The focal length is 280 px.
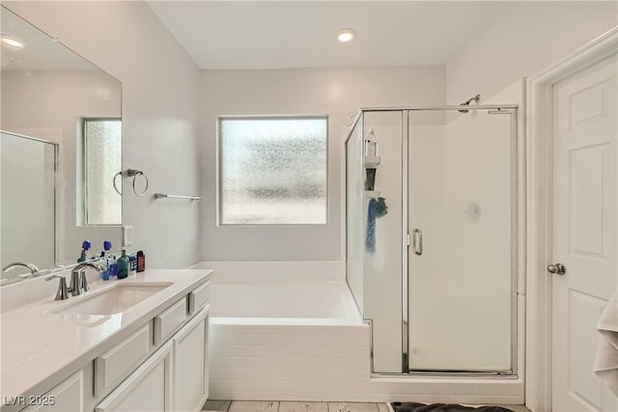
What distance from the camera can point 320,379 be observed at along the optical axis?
1825 mm

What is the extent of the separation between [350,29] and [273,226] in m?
1.90

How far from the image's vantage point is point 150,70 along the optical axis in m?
2.01

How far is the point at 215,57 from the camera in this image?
266 cm

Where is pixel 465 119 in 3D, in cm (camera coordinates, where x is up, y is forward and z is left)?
(64, 207, -116)

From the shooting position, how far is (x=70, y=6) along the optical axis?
4.55 feet

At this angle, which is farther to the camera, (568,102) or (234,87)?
(234,87)

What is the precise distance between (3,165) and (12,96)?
10.9 inches

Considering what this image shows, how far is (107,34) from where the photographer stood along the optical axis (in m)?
1.61

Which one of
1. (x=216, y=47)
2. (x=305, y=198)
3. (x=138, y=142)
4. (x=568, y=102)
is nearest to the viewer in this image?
(x=568, y=102)

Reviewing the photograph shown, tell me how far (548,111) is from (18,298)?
9.18ft

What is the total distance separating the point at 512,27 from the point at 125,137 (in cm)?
264

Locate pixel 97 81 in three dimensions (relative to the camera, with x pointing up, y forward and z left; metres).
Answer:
(0.68, 1.52, 1.15)

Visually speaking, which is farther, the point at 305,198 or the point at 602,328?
the point at 305,198

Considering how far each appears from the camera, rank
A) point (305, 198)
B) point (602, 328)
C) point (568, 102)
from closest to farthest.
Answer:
1. point (602, 328)
2. point (568, 102)
3. point (305, 198)

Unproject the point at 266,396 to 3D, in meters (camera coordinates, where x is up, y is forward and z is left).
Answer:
(-1.24, 1.83, 0.27)

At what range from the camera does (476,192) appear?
6.75 ft

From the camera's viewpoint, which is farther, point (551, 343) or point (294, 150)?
point (294, 150)

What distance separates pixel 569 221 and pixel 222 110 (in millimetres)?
2917

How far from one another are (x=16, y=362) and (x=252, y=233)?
2240 millimetres

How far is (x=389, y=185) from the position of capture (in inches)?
81.7

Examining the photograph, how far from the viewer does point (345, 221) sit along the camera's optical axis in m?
2.89

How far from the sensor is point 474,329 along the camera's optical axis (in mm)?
2027
